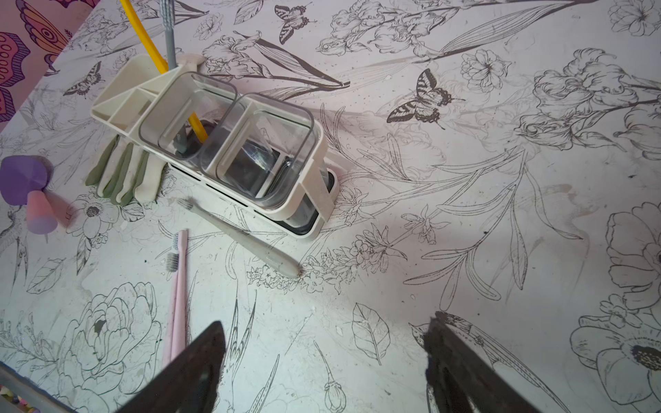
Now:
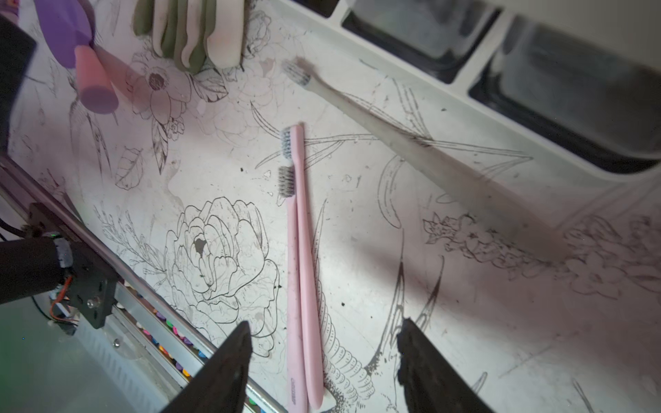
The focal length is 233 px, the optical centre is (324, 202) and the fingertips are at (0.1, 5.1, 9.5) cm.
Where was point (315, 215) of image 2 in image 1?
[190, 282]
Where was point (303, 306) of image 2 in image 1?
[173, 344]
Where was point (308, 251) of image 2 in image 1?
[182, 306]
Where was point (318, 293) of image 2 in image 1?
[187, 335]
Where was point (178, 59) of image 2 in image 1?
[113, 198]
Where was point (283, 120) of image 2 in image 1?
[177, 228]
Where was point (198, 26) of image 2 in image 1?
[131, 182]
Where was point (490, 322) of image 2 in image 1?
[278, 321]
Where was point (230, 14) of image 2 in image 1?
[152, 176]
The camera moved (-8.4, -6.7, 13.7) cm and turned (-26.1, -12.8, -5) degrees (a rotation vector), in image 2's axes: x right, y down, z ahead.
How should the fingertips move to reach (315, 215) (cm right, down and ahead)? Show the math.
Same point in image 1: (190, 282)
Lens distortion: small
With the camera's turn undone = (190, 282) rotated by (26.1, 12.8, 5) degrees = (255, 162)
Disparity in x = 255 − 315 = -60 px
Pixels from centre = 255 − 324 = -69 px
Depth = (focal length × move right − pixels from centre × move ahead) ÷ disparity = (233 × (-8.4) − (-69) × 13.7) ÷ (-60) = (-1957.2 − (-945.3)) ÷ (-60) = -1011.9 ÷ (-60) = 16.9 cm
Right of the camera = (x − centre x) × depth ÷ focal length = (315 − 324) × 16.9 ÷ 233 = -0.7 cm
Down from the camera = (y − centre y) × depth ÷ focal length = (215 − 202) × 16.9 ÷ 233 = 0.9 cm
From the fingertips = (right, down, depth) − fingertips = (-0.7, 0.9, 16.9) − (0.1, 5.1, 9.5) = (-0.8, -4.2, 7.4) cm
Would the fingertips close on that exact spot? no
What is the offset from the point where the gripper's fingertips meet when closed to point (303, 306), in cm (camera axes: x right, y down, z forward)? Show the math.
Same point in image 1: (173, 344)
Lens distortion: small
With the camera's turn undone = (173, 344) rotated by (26.1, 12.8, 5) degrees = (248, 208)
Disparity in y = 208 − 306 = -98 px
Pixels from centre = 208 − 202 = 6 px
Depth = (focal length × move down − pixels from centre × move ahead) ÷ disparity = (233 × (-6.7) − 6 × 13.7) ÷ (-98) = (-1561.1 − 82.2) ÷ (-98) = -1643.3 ÷ (-98) = 16.8 cm
Right of the camera ≈ -1.5 cm
Down from the camera ≈ 6.9 cm
From the fingertips = (right, down, depth) − fingertips = (-1.5, 6.9, 16.8) − (0.1, 5.1, 9.5) = (-1.6, 1.8, 7.3) cm
Would the fingertips close on that exact spot? no
